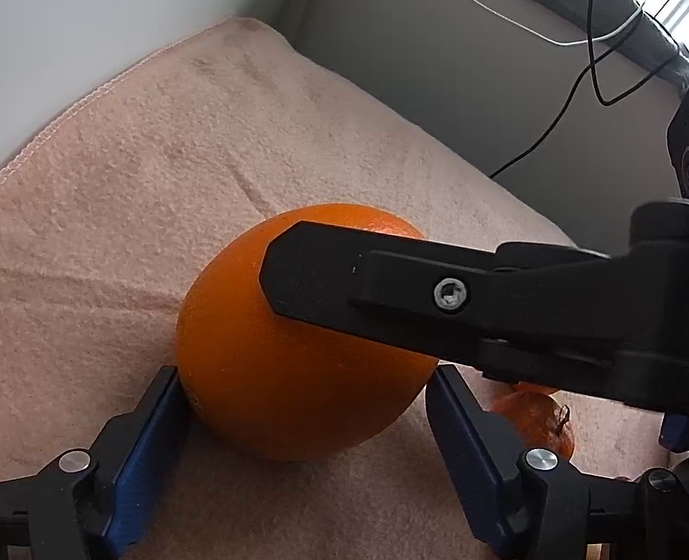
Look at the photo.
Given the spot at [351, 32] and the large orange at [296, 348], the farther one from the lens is the spot at [351, 32].
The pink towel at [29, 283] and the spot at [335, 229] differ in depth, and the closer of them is the spot at [335, 229].
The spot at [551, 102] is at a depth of 14.4 inches.
